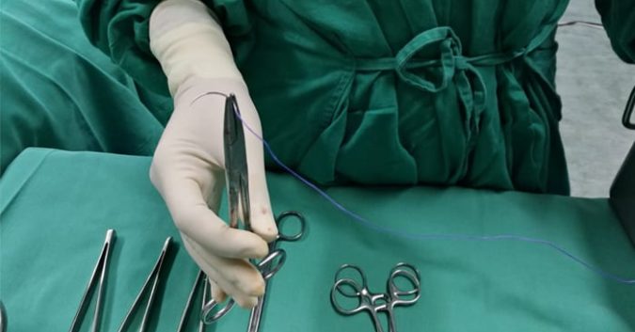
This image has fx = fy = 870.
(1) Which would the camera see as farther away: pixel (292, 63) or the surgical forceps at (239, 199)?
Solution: pixel (292, 63)
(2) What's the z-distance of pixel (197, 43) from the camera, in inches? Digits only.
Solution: 31.3
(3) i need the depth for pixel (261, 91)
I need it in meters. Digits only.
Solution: 0.888
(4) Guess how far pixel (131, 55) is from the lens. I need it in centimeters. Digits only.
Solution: 83.3
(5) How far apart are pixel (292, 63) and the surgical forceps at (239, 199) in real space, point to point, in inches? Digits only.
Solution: 8.8
